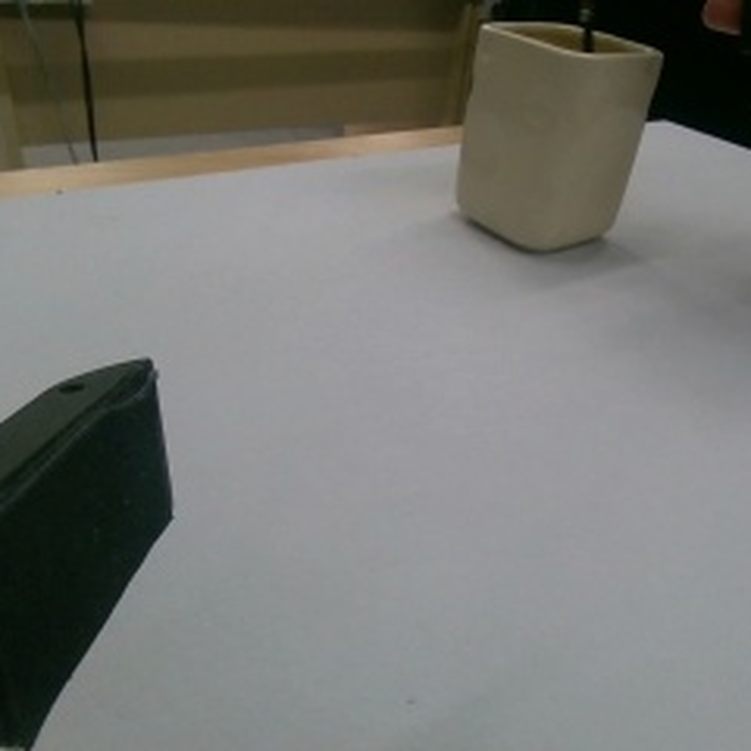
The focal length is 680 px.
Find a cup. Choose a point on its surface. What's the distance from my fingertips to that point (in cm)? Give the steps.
Where the fingertips would meet: pixel (492, 387), depth ≈ 11.2 cm
Cup: pixel (558, 98), depth ≈ 33.7 cm
Forward = object depth − fingertip depth = 33.7 − 11.2 = 22.5 cm
Right of the fingertips ≈ 5.3 cm
Down from the fingertips ≈ -14.0 cm
Distance = √(forward² + right² + down²) = √(22.5² + 5.3² + (-14.0)²) = 27.0 cm
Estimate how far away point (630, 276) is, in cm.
38.1
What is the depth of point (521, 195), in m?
0.372
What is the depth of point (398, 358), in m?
0.286
